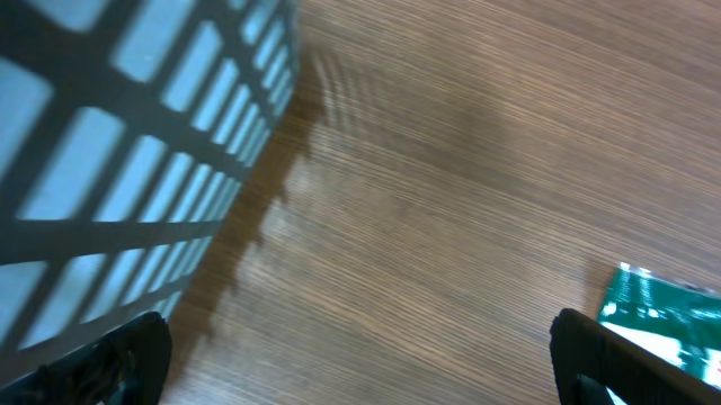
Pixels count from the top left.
- Along the viewing direction, how far away is the grey slatted basket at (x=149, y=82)?
- The distance from the camera to the grey slatted basket is 8.9 centimeters.
- pointing at the grey slatted basket: required horizontal and vertical move
- Pointing the fingers straight at the grey slatted basket calls for a shift of 5.1 centimeters to the left and 6.0 centimeters up.
